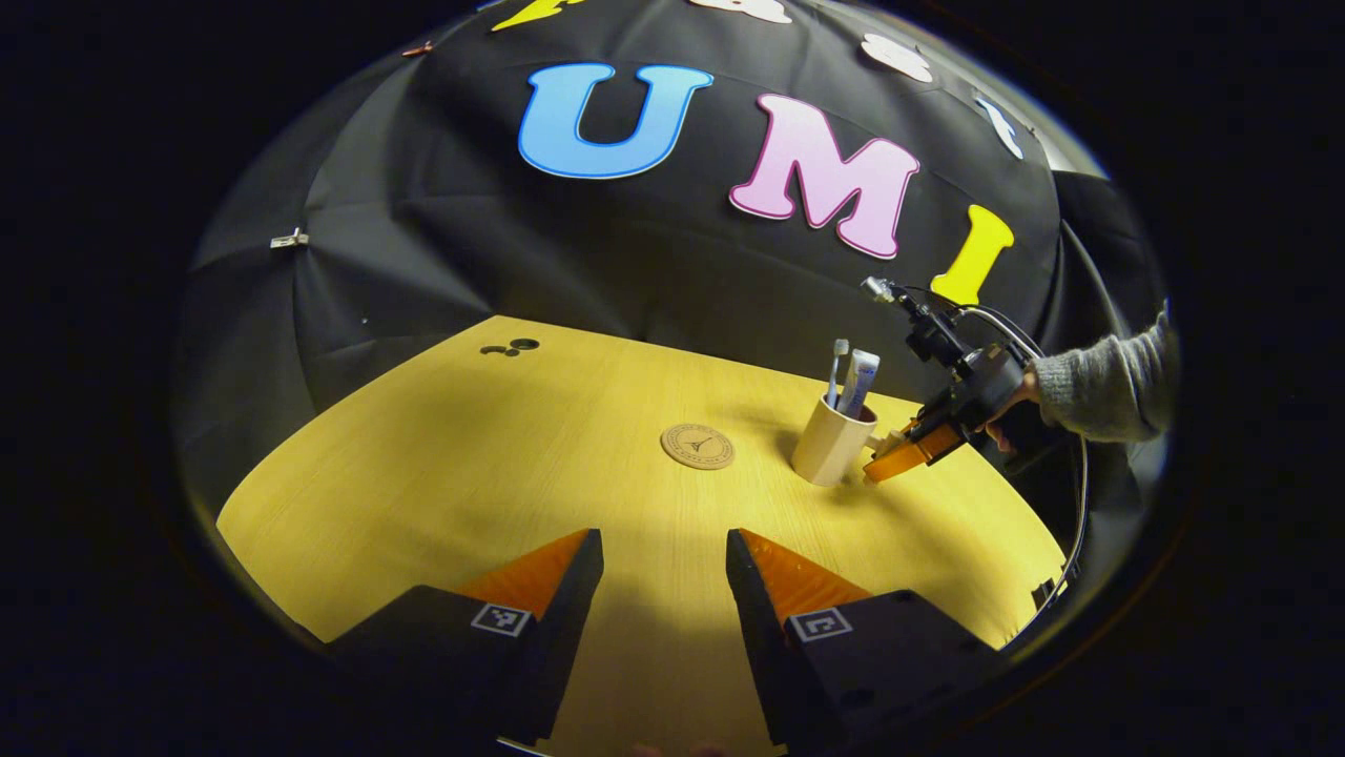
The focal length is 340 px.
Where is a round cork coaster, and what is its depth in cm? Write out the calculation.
Pixel: (694, 443)
Endpoints: (660, 438), (734, 453)
Span in the image = sqrt((734 - 660)^2 + (453 - 438)^2) = 76 px
Physical span ≈ 9.6 cm
Distance from the camera = focal length * physical span / span in the image = 340 * 9.6 / 76 = 42.9 cm
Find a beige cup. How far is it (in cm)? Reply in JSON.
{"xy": [837, 434], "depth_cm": 35.9}
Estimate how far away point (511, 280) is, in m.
0.576
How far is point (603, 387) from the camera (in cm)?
48.8
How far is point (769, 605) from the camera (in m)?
0.084
